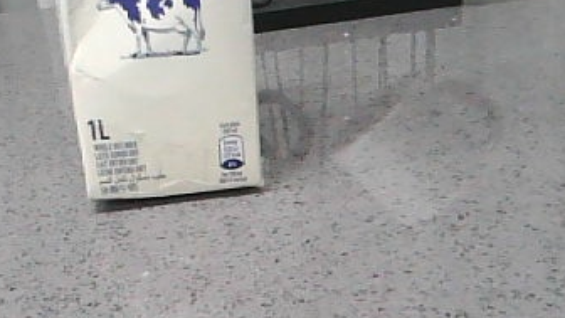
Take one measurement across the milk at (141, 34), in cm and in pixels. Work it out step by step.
True span ≈ 7.2 cm
Edges: (61, 39), (253, 29)
Span in the image = √((253 − 61)² + (39 − 29)²) = 192 px
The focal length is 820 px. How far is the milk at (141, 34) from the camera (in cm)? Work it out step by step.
Depth = focal length × true span ÷ span in the image = 820 × 7.2 ÷ 192 = 30.8 cm
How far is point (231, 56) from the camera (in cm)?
31.5
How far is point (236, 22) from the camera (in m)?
0.31
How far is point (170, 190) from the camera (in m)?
0.34
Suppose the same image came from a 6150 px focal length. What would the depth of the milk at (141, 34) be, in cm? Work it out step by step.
Depth = focal length × true span ÷ span in the image = 6150 × 7.2 ÷ 192 = 230.6 cm
